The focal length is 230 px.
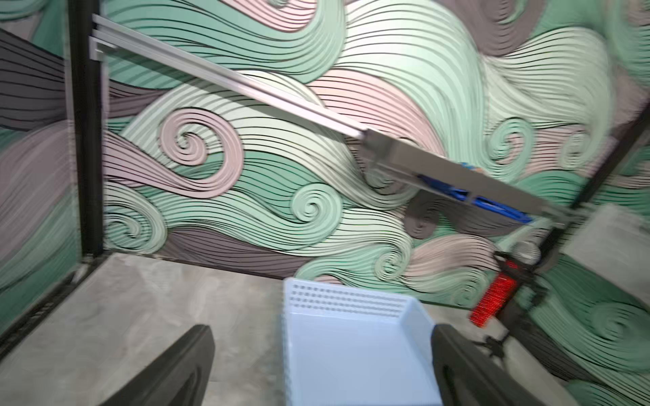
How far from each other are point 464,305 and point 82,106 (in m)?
1.11

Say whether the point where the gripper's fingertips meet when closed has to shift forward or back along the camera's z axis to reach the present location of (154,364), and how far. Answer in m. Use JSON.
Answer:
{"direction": "back", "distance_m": 0.023}

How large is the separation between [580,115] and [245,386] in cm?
96.1

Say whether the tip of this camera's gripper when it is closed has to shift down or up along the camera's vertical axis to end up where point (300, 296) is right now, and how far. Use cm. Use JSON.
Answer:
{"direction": "down", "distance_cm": 13.1}

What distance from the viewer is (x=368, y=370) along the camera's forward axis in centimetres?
44.5

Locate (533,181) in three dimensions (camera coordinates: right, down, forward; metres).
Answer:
(0.604, -0.066, 0.645)

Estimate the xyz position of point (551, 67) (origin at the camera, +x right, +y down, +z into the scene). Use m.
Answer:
(0.537, -0.303, 0.530)

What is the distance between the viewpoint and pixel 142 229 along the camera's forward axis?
0.51 metres

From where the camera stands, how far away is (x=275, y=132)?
1.579ft

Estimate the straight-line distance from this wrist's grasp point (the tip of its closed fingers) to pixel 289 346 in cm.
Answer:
31.0

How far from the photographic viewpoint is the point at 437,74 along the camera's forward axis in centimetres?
48.6

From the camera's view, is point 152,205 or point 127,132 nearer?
point 127,132

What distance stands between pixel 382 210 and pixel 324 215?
0.16m

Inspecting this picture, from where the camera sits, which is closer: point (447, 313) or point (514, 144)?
point (514, 144)

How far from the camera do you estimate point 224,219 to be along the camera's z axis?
53.4 centimetres

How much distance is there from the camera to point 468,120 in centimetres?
54.4

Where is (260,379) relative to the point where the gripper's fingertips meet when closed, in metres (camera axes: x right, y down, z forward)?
(-0.097, 0.210, 0.271)

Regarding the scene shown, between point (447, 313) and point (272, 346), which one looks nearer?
point (272, 346)

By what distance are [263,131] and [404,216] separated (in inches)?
16.46

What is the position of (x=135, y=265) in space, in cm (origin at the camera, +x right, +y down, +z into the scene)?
(-38.4, 11.4, 47.1)

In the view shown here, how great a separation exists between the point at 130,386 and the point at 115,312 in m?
0.45

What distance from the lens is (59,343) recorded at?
31.9 centimetres

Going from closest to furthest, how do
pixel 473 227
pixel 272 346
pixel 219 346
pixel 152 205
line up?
1. pixel 219 346
2. pixel 272 346
3. pixel 152 205
4. pixel 473 227

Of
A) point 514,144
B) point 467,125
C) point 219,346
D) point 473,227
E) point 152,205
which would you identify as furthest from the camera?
point 473,227

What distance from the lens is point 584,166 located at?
658 mm

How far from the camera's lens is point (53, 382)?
28.4 cm

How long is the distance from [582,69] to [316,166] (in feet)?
2.21
